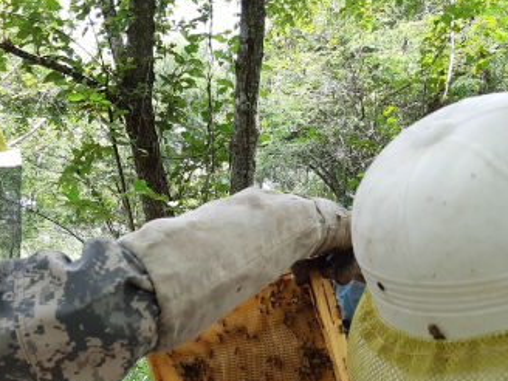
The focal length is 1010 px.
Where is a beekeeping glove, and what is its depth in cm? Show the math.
Position in the image: (229, 254)
Endpoints: (155, 287), (339, 206)
Size in the image = √((339 - 155)² + (287 - 206)²) = 201 px
True size ≈ 31.0 cm
Depth = focal length × true size / size in the image = 1010 × 31.0 / 201 = 155.8 cm
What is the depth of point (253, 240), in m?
1.58
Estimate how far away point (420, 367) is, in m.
1.25
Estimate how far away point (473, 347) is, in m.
1.21
